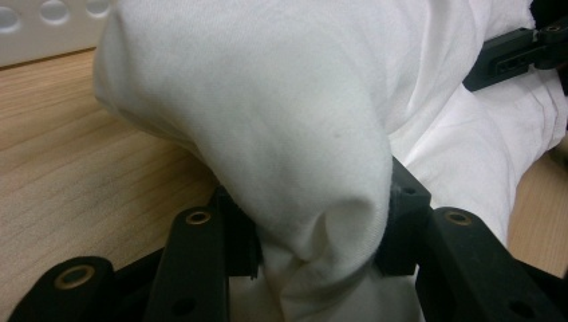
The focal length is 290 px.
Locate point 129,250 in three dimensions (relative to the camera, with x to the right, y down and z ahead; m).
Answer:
(-0.052, 0.030, 0.096)

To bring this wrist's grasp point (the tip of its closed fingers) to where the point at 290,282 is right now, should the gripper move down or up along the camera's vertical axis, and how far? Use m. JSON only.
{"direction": "down", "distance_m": 0.026}

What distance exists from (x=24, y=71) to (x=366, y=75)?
0.128 m

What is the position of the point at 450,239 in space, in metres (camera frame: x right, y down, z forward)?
(0.037, 0.017, 0.063)

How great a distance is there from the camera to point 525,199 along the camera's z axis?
0.194 meters

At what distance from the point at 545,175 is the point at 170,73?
272 mm

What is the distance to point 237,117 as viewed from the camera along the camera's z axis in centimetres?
6.4

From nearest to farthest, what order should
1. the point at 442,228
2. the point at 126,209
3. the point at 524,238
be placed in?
1. the point at 442,228
2. the point at 126,209
3. the point at 524,238

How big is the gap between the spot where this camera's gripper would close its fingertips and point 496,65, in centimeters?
11.7

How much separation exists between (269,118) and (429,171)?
0.073 meters

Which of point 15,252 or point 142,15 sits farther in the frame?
point 15,252

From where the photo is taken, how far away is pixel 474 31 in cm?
11.2

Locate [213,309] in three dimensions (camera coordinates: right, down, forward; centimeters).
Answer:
(-1.2, 2.4, 4.8)

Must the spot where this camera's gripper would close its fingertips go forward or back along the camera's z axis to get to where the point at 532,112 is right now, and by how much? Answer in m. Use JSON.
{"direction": "forward", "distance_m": 0.057}

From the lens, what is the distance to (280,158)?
0.209 ft

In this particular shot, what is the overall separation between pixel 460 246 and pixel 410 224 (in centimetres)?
1.5

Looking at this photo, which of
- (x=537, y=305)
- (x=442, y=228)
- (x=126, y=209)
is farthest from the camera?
(x=126, y=209)

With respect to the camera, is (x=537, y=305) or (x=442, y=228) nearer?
(x=537, y=305)

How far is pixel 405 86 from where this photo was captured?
0.095 meters

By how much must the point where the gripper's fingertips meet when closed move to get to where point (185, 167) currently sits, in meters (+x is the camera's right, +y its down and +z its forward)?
(-0.050, -0.005, 0.005)

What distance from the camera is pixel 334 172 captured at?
0.202 ft

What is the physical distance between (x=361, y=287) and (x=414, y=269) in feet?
0.053

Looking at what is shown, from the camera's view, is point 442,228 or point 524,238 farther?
point 524,238

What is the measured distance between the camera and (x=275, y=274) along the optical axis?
0.084 metres

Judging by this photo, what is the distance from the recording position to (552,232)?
0.187m

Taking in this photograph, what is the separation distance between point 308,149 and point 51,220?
8.8 cm

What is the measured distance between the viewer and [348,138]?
0.203 ft
